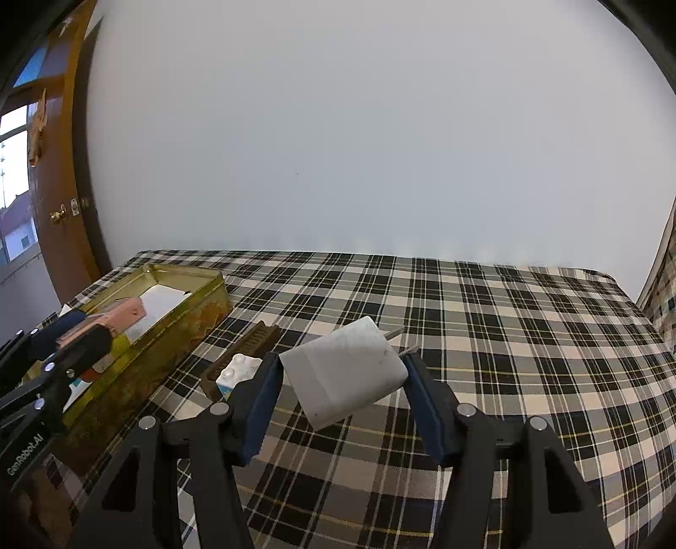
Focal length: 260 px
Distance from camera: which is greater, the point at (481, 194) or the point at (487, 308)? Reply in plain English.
Of the point at (481, 194) and the point at (487, 308), the one sitting further away is the point at (481, 194).
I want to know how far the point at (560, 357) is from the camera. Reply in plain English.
Seen from the camera, the point at (560, 357) lies at a depth of 18.6 centimetres.
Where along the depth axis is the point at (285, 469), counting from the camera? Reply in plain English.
The point at (285, 469) has a depth from the camera of 13.3 centimetres.
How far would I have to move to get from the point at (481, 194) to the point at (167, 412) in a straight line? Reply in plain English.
The point at (167, 412) lies at a distance from the point at (481, 194) of about 45.6 centimetres.
